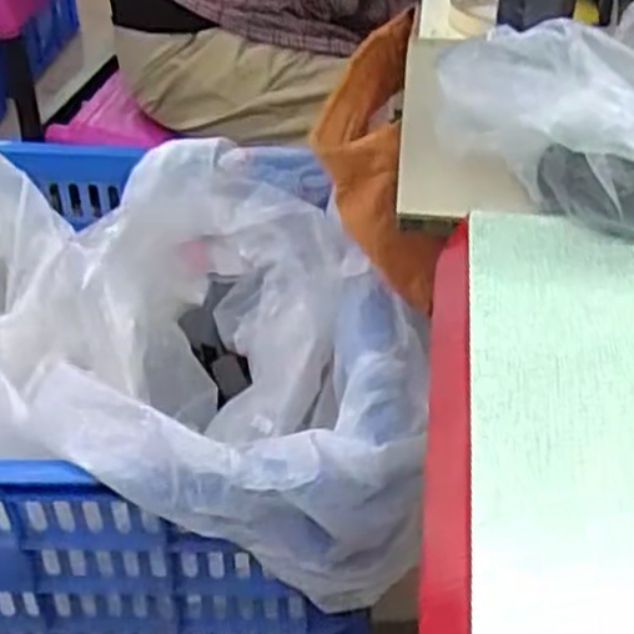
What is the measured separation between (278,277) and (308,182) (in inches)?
5.29

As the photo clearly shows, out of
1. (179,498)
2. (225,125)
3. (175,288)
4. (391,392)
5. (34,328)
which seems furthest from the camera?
(225,125)

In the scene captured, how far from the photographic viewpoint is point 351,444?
0.576m

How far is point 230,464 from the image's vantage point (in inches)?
21.75

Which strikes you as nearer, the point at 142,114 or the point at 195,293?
the point at 195,293

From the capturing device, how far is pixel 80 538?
0.639 metres

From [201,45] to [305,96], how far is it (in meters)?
0.133

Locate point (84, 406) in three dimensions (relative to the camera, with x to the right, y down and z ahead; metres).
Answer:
(-0.145, 0.056, 0.591)

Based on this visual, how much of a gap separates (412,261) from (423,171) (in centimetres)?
16.2

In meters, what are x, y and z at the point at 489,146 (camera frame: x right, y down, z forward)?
(0.093, -0.092, 0.488)

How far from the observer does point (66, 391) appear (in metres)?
0.598

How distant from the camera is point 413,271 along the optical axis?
0.683m

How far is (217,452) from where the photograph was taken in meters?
0.562

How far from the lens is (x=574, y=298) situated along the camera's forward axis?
17.36 inches

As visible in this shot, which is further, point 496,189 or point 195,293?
point 195,293

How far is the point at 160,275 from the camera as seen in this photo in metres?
0.869

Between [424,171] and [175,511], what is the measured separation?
255mm

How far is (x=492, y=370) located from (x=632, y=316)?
8.4 centimetres

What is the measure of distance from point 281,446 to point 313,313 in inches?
6.58

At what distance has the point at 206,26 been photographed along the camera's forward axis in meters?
1.022

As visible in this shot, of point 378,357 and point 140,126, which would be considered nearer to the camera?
point 378,357

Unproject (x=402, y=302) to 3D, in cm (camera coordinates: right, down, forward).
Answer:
(6.6, -1.1, 70.0)

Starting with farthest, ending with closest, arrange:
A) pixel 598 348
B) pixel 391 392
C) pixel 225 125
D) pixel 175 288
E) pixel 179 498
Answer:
pixel 225 125
pixel 175 288
pixel 391 392
pixel 179 498
pixel 598 348
